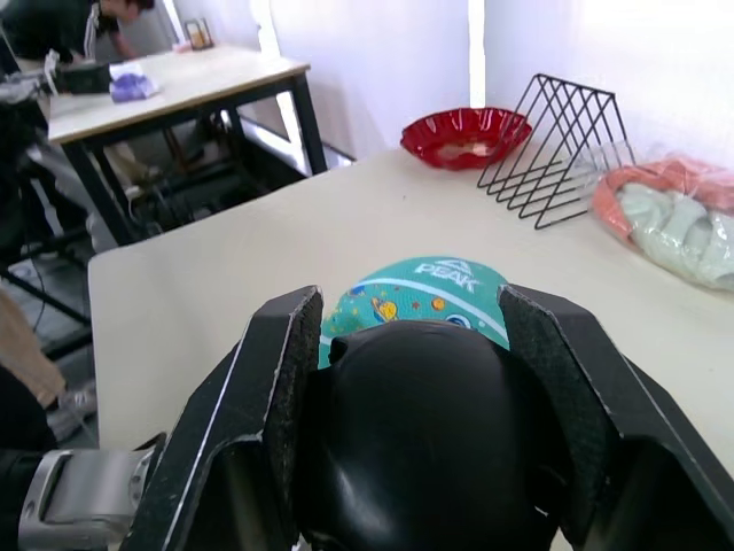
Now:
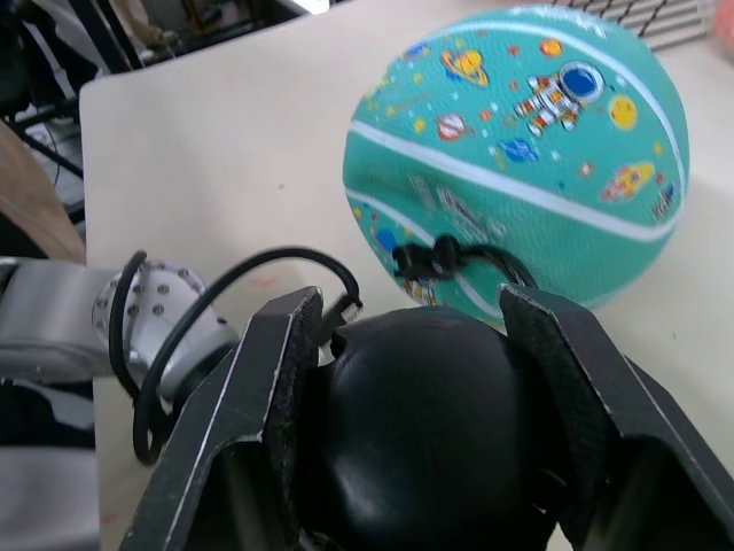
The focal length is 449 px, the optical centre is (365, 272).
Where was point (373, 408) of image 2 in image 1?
on the gripper
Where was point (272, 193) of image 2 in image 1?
hidden
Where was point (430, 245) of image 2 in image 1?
hidden
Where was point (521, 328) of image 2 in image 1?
on the gripper
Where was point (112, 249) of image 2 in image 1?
[126, 415]
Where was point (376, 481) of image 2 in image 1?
on the gripper
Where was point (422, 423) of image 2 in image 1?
on the gripper
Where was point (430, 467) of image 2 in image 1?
on the gripper
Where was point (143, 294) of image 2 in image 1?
hidden
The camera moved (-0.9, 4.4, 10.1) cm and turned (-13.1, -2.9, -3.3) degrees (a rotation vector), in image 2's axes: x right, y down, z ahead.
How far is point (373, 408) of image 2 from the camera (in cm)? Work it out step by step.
Same point in image 1: it moves with the camera, so can't triangulate
Depth ~ 6.8 cm
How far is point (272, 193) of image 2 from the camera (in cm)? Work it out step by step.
Same point in image 1: hidden, so can't triangulate
Depth ~ 38.4 cm
